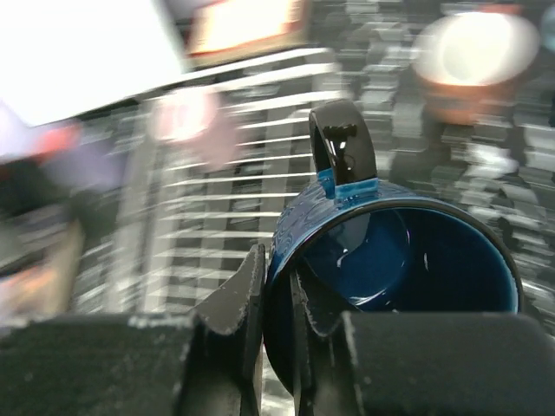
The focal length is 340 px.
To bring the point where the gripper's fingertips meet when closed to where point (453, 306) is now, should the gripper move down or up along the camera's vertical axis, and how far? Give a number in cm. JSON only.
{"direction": "down", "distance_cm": 2.1}

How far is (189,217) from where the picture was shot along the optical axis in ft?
1.740

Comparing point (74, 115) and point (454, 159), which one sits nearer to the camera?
point (454, 159)

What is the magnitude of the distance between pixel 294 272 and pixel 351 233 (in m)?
0.062

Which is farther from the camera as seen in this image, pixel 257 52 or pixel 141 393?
pixel 257 52

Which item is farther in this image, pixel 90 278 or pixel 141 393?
pixel 90 278

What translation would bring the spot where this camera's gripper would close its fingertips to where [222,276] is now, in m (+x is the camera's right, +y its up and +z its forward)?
(-0.081, -0.072, 0.330)

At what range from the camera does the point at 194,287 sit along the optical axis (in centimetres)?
49.3

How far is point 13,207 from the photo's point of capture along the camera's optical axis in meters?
0.306

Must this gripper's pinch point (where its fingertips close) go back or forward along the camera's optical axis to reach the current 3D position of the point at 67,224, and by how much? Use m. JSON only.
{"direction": "forward", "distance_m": 0.168}

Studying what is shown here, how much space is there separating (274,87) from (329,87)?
0.091 m

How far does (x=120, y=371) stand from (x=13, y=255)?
338mm

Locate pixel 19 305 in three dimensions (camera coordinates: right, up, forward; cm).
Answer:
(-47.4, -17.0, 60.8)

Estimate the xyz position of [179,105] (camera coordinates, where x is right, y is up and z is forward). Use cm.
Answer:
(-12.5, 13.1, 41.5)

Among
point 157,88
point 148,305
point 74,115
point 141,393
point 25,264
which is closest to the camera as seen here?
point 141,393

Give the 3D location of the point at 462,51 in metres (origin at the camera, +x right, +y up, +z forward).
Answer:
(0.179, 0.158, 0.330)

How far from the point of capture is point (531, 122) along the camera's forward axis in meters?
0.375

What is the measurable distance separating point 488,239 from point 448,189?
30.4cm

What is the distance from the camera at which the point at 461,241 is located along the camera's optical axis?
13.2 cm

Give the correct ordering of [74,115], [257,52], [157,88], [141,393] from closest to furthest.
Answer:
[141,393] < [257,52] < [157,88] < [74,115]

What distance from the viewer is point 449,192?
39.0cm

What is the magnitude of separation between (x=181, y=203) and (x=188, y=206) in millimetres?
16

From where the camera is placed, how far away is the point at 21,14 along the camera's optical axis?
57.3 centimetres

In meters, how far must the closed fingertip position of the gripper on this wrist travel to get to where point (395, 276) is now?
0.062

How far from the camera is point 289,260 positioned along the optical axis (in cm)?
11.2

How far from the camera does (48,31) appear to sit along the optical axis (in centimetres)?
58.3

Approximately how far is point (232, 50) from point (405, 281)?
53.2cm
